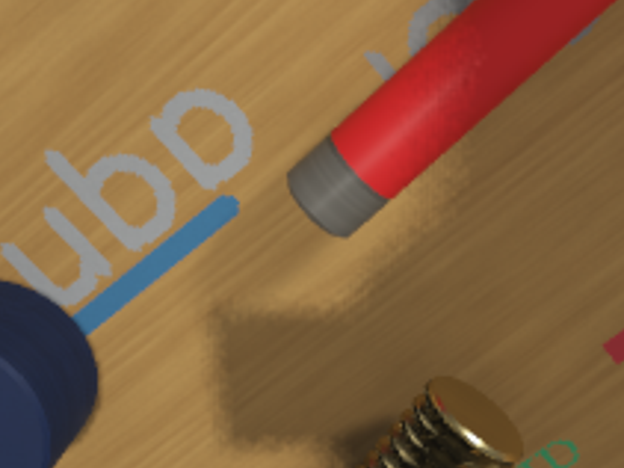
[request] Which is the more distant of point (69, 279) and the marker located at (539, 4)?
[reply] point (69, 279)
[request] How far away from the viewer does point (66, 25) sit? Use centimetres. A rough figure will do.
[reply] 20cm
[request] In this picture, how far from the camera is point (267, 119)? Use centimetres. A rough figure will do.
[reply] 20cm
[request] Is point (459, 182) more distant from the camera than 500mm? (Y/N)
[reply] N
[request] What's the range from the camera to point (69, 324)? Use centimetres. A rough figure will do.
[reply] 21cm
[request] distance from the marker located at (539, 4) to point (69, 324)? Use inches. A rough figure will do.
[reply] 4in
